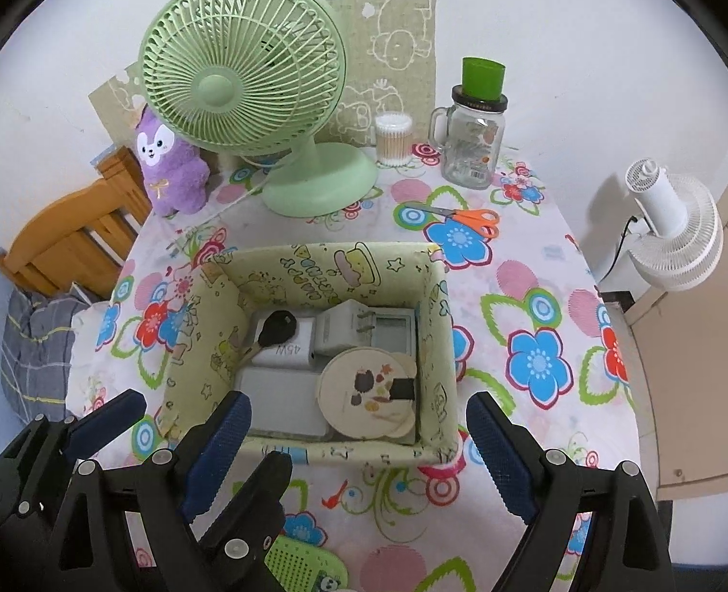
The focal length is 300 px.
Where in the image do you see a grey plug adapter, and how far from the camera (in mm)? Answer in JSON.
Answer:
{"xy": [343, 329], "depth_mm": 244}

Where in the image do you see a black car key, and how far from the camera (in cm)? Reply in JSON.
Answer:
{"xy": [276, 329], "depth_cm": 25.7}

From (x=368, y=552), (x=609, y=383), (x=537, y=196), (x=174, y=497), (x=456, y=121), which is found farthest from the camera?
(x=537, y=196)

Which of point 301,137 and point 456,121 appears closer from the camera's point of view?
point 301,137

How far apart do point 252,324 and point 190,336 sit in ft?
0.303

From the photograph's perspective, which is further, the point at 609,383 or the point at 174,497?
the point at 609,383

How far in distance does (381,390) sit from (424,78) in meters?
0.454

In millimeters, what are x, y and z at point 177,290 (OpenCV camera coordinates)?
(-254, -11, 347)

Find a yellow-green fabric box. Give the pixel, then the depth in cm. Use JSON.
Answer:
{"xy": [331, 264], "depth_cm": 23.6}

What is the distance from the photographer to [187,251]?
38.5cm

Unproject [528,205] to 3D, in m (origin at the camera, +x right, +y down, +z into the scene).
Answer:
(0.239, -0.134, 0.371)

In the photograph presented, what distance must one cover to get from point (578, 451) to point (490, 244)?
256 millimetres

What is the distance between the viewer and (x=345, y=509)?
0.672 ft

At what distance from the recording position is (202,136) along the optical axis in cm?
24.5

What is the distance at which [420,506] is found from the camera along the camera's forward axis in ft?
0.660

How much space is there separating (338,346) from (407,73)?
421 millimetres

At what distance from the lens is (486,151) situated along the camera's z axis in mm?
330

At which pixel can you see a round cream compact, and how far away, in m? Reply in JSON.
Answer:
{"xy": [360, 384], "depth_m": 0.222}

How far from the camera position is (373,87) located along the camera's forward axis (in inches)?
15.27

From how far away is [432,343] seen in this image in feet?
0.633

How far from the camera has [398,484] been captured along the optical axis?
0.702 feet
